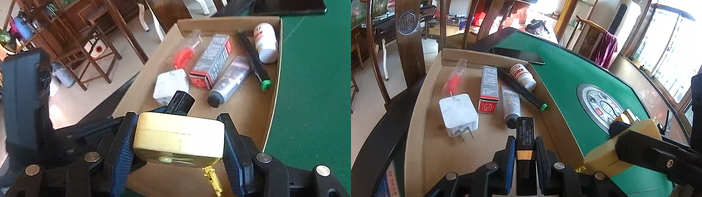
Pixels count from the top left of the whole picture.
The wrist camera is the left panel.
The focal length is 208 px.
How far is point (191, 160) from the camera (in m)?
0.099
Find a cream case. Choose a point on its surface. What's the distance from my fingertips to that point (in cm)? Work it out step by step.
Where the fingertips would meet: at (178, 126), depth ≈ 12.9 cm
Cream case: at (179, 138), depth ≈ 9.5 cm
Forward = object depth - fingertip depth = 9.5 - 12.9 = -3.4 cm
Right of the fingertips ≈ 0.0 cm
Down from the fingertips ≈ -0.3 cm
Total distance = sqrt(forward^2 + right^2 + down^2) = sqrt((-3.4)^2 + 0.0^2 + (-0.3)^2) = 3.4 cm
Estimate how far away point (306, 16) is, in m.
0.330
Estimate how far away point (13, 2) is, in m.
2.229
